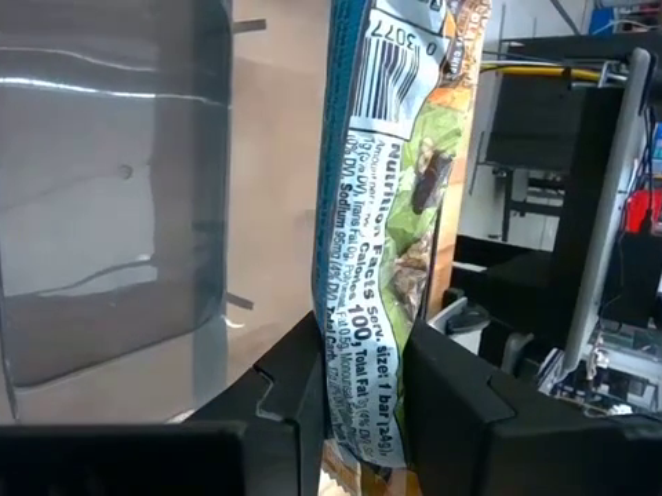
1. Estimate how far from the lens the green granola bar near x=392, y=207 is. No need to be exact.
8 centimetres
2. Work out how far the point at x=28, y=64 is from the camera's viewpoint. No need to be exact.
16 centimetres
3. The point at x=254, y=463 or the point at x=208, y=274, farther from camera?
the point at x=208, y=274
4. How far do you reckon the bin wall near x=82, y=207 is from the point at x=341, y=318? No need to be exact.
15 centimetres
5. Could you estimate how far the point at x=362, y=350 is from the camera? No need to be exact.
8 centimetres
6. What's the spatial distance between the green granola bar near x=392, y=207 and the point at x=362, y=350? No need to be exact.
3 centimetres
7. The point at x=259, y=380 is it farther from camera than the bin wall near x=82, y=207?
no
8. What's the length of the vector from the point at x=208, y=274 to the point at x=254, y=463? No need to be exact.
22 centimetres
